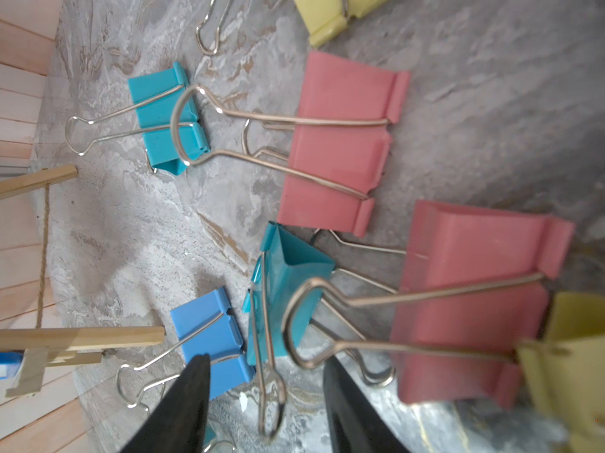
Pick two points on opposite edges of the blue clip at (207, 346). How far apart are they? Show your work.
Physical span ~ 3.5 cm
Endpoints: (184, 355), (240, 334)
Span in the image = sqrt((240 - 184)**2 + (355 - 334)**2) = 60 px
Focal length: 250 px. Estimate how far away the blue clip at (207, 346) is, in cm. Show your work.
Depth = focal length * physical span / span in the image = 250 * 3.5 / 60 = 14.6 cm
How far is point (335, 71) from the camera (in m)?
0.08
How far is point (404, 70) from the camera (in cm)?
8.0
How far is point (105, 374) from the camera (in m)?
0.33
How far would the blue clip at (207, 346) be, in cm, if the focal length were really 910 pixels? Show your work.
Depth = focal length * physical span / span in the image = 910 * 3.5 / 60 = 53.1 cm
